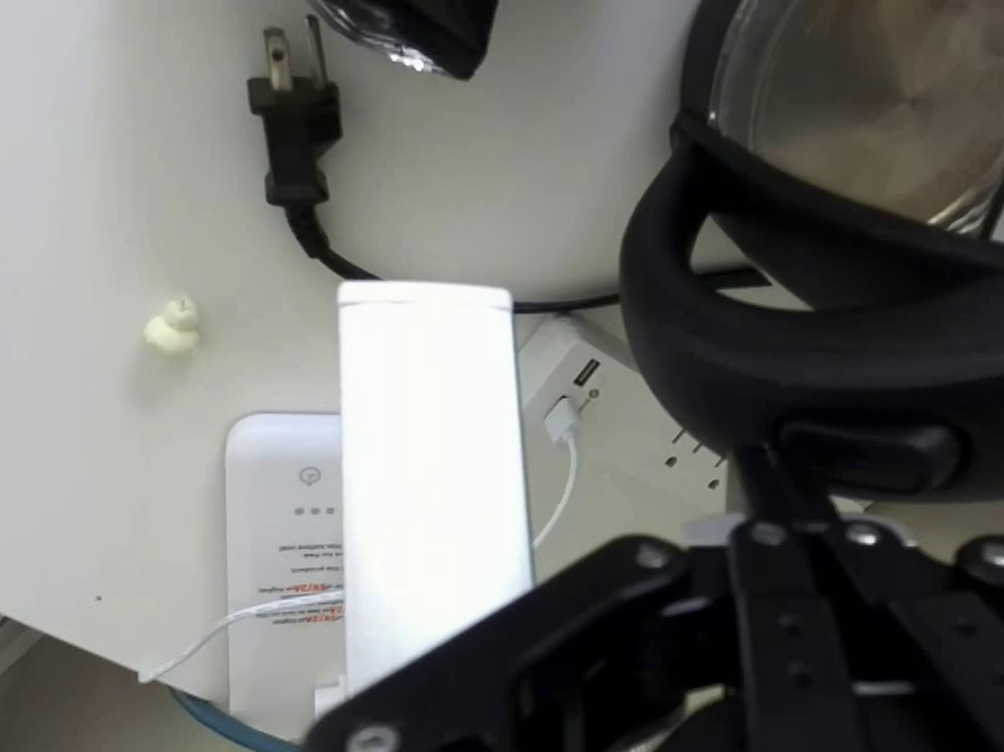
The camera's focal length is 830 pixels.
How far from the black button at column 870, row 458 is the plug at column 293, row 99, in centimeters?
About 20.9 cm.
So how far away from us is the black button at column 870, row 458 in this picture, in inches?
It's 6.5 in away.
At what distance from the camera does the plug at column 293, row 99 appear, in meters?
I'd say 0.260 m.
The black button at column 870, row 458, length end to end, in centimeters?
My estimate is 3.2 cm.
